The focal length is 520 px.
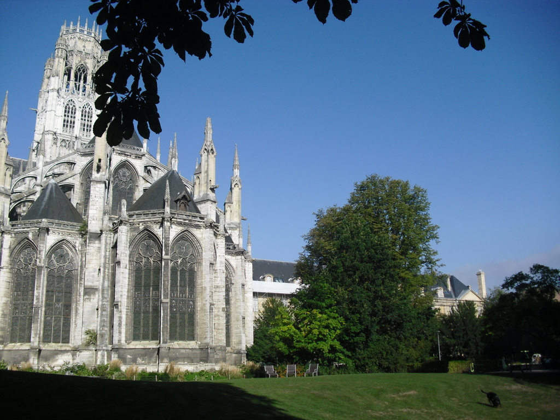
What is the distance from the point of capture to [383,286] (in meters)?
31.8

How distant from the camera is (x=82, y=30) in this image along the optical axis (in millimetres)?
72938

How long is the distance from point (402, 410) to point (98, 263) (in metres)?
21.9

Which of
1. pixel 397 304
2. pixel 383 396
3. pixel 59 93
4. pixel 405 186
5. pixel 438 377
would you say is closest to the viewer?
pixel 383 396

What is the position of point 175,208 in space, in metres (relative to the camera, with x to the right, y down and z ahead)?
(-6.68, -0.09, 33.12)

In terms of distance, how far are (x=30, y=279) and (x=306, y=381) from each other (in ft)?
67.3

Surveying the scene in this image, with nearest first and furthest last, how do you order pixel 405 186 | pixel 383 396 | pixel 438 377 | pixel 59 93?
pixel 383 396 → pixel 438 377 → pixel 405 186 → pixel 59 93

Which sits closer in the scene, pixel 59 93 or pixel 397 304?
pixel 397 304

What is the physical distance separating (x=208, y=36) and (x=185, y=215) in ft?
87.6

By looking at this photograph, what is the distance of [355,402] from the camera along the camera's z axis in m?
19.4

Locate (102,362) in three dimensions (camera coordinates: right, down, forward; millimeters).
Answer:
(-10364, 8927, 30156)

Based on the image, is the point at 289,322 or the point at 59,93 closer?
the point at 289,322

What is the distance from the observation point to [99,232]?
33.9 meters

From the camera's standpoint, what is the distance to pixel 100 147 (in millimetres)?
35281

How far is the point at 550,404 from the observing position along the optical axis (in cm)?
2205

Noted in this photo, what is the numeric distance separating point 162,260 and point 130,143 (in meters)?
13.2

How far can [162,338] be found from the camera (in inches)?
1150

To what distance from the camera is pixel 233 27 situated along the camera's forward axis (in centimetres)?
603

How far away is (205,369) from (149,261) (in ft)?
23.9

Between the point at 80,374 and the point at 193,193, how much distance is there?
16135 mm

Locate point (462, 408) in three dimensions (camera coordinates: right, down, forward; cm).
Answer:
(730, 793, 2066)

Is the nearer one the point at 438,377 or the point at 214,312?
the point at 438,377

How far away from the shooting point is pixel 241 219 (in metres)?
45.2
